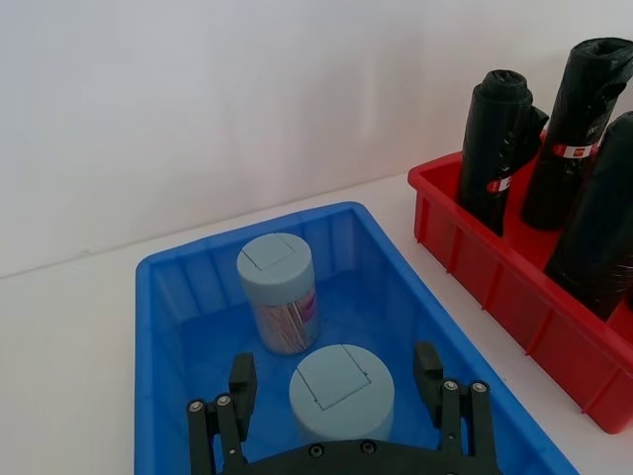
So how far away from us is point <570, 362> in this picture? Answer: 243mm
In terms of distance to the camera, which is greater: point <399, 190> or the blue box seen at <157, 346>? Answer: Point <399, 190>
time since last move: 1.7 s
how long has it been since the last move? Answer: it's been 1.7 s since the last move.
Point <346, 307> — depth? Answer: 319mm
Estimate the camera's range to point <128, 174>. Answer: 355mm
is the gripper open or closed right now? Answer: the gripper is open.
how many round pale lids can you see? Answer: two lids
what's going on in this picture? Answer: a black gripper is over a blue tray holding containers with pale lids, and a red tray with black rolls sits off to the right on a white surface.
